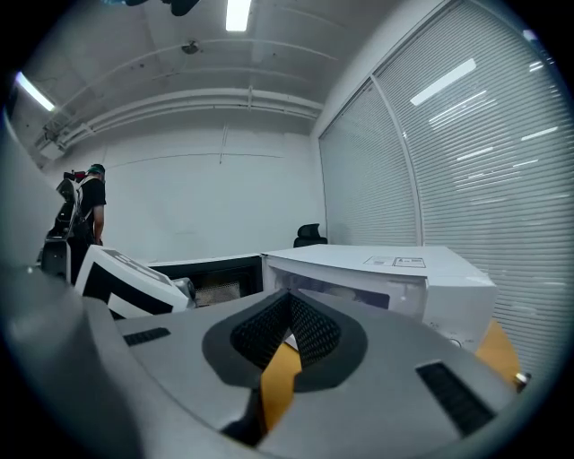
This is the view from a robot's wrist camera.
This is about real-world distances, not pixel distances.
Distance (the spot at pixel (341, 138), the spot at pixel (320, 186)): 0.68 m
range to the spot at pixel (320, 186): 1.82 m
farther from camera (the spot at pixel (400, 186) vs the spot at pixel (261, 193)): the spot at pixel (261, 193)
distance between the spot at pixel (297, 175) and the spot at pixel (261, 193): 0.61 m
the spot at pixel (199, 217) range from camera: 1.62 m
